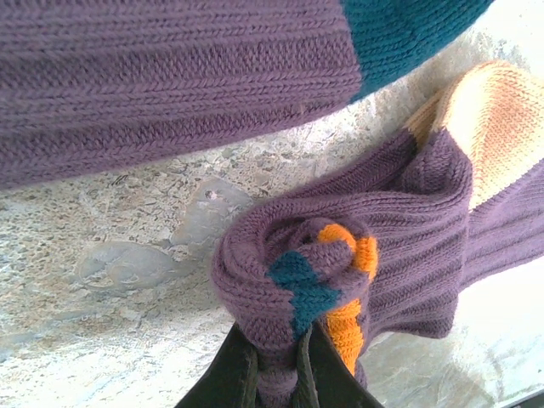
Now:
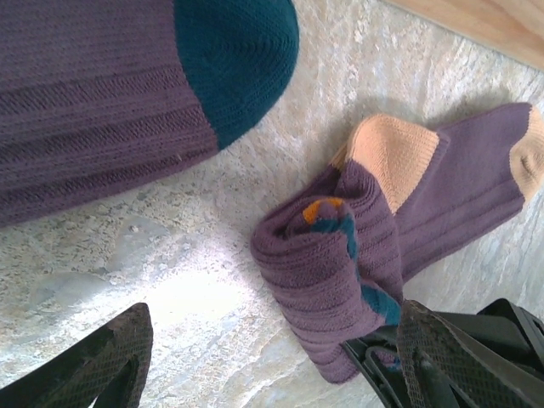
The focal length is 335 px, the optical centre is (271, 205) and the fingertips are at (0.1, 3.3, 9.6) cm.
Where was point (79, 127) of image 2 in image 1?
[172, 42]
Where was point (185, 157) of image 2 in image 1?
[305, 109]
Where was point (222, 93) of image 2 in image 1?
[382, 17]
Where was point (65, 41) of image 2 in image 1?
out of view
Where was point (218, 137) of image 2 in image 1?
[362, 87]
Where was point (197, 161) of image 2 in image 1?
[317, 115]
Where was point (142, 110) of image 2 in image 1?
[266, 29]
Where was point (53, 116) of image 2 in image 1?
[135, 19]
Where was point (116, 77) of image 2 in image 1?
out of view
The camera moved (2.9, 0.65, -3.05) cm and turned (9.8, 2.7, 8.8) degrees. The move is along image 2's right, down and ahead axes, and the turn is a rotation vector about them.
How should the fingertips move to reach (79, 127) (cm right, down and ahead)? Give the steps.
Match in image 1: (172, 42)
Lens distortion: small
Without the rotation = (172, 42) rotated by (-9.8, -2.7, -8.8) degrees = (143, 123)
Disparity in x = 143 - 79 = 64 px
Pixels from centre = 143 - 271 = -128 px
Depth = (focal length * move right - pixels from centre * move ahead) / disparity = (335 * 2.9 - (-128) * (-3.05)) / 64 = (971.5 - 390.4) / 64 = 581.1 / 64 = 9.1 cm
Right of the camera = (x - centre x) * depth / focal length = (79 - 271) * 9.1 / 335 = -5.2 cm
Down from the camera = (y - centre y) * depth / focal length = (127 - 205) * 9.1 / 335 = -2.1 cm
From the fingertips = (right, down, depth) - fingertips = (-5.2, -2.1, 9.1) - (0.1, 3.3, 9.6) = (-5.3, -5.4, -0.5) cm
Would closing now pinch that exact spot? no
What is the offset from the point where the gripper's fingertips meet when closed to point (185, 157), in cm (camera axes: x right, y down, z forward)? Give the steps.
Match in image 1: (305, 109)
Lens distortion: small
Without the rotation = (305, 109) rotated by (-9.8, -2.7, -8.8) degrees = (278, 166)
Disparity in x = 278 - 185 = 93 px
Pixels from centre = 278 - 271 = 7 px
Depth = (focal length * move right - pixels from centre * move ahead) / disparity = (335 * 2.9 - 7 * (-3.05)) / 93 = (971.5 - (-21.35)) / 93 = 992.85 / 93 = 10.7 cm
Right of the camera = (x - centre x) * depth / focal length = (185 - 271) * 10.7 / 335 = -2.7 cm
Down from the camera = (y - centre y) * depth / focal length = (157 - 205) * 10.7 / 335 = -1.5 cm
From the fingertips = (right, down, depth) - fingertips = (-2.7, -1.5, 10.7) - (0.1, 3.3, 9.6) = (-2.8, -4.8, 1.1) cm
Would closing now pinch that exact spot? no
